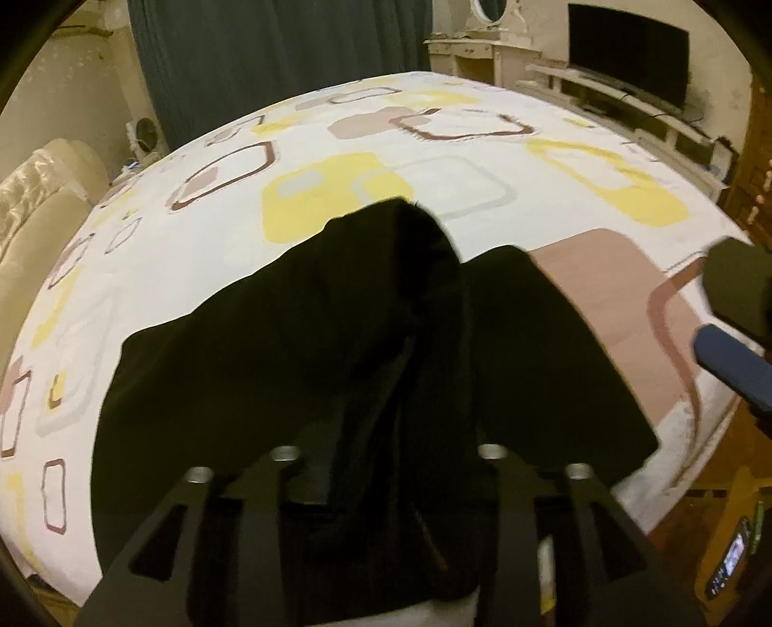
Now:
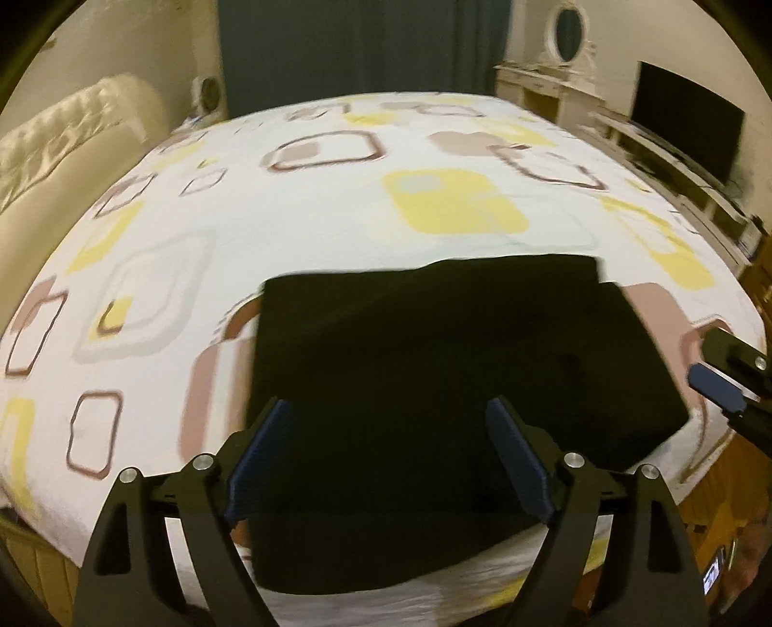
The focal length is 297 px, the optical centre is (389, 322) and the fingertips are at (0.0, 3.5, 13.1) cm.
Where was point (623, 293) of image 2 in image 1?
[532, 258]
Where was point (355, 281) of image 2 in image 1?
[161, 331]
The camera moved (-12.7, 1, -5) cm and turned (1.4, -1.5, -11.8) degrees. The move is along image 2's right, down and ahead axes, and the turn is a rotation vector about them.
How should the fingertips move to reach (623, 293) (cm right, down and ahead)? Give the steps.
In image 1: (532, 258)
Lens distortion: too large to triangulate
Depth by eye ≈ 22.3 cm
Right of the camera ≈ 23.1 cm
Down from the camera ≈ -2.8 cm
From the fingertips = (right, down, depth) - fingertips = (23.1, -2.8, 22.3) - (0.0, 3.5, 13.1) = (23.1, -6.3, 9.2) cm
Would closing now pinch that exact spot? no
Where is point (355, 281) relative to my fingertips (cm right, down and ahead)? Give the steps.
In image 1: (161, 331)
Lens distortion: too large to triangulate
Depth by eye ≈ 22.5 cm
Right of the camera = (x - centre x) * depth / focal length = (355 - 389) * 22.5 / 297 = -2.6 cm
Down from the camera = (y - centre y) * depth / focal length = (281 - 322) * 22.5 / 297 = -3.1 cm
From the fingertips = (right, down, depth) - fingertips = (-2.6, -3.1, 22.5) - (0.0, 3.5, 13.1) = (-2.6, -6.6, 9.4) cm
Would closing now pinch that exact spot? no
